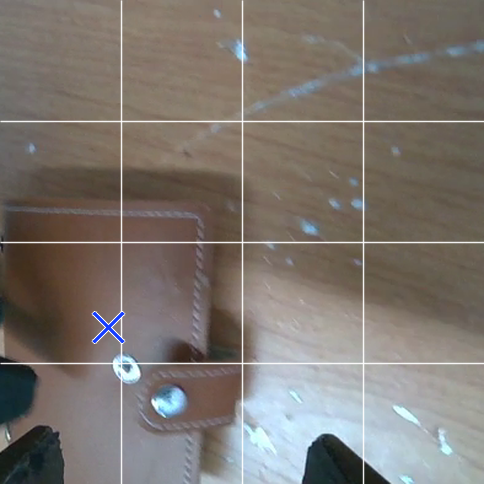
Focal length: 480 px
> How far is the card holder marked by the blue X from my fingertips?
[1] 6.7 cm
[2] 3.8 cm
1
